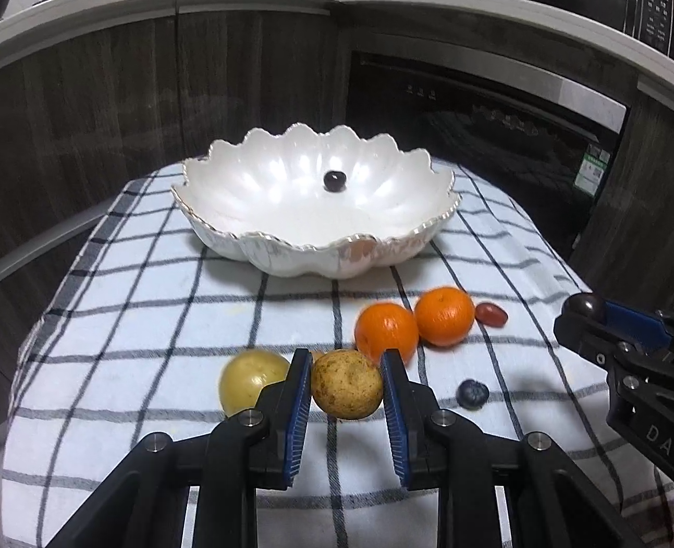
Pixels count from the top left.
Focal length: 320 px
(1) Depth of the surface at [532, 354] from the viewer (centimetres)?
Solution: Roughly 22.1 centimetres from the viewpoint.
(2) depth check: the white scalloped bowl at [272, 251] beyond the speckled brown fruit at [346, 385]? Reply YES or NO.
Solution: YES
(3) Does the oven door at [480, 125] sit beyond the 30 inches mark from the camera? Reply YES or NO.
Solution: NO
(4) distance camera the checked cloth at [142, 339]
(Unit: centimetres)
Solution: It's roughly 21.1 centimetres from the lens.
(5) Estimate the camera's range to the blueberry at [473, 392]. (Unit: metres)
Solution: I'd say 0.185 metres.
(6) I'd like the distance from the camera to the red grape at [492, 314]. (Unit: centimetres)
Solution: I'd say 24.2 centimetres.
